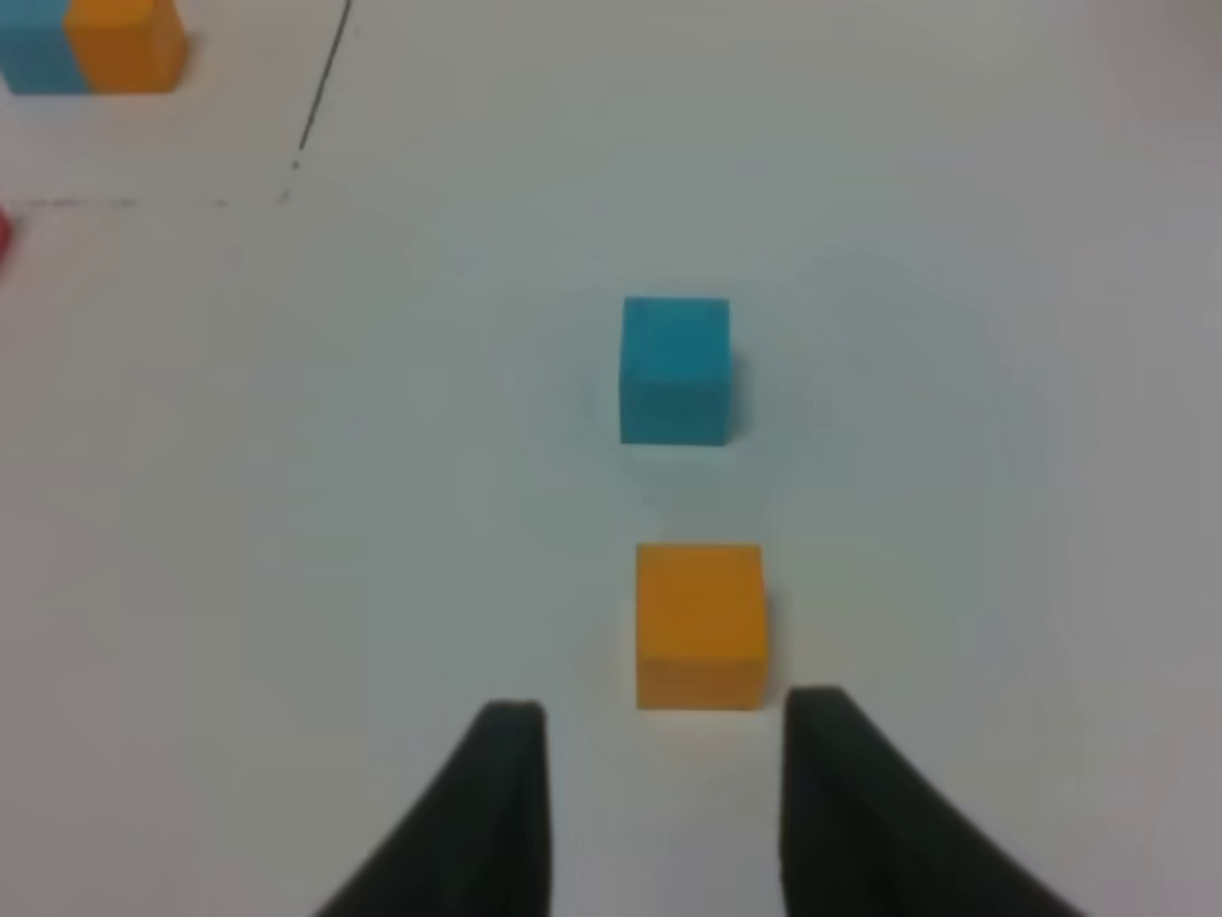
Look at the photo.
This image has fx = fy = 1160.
width of the cyan-blue cube at (676, 371): 39mm
width of the orange cube at (699, 623): 40mm
farther item, the cyan-blue cube at (676, 371) vs the template at (94, 42): the template
the template at (94, 42) distance from the cyan-blue cube at (676, 371): 340mm
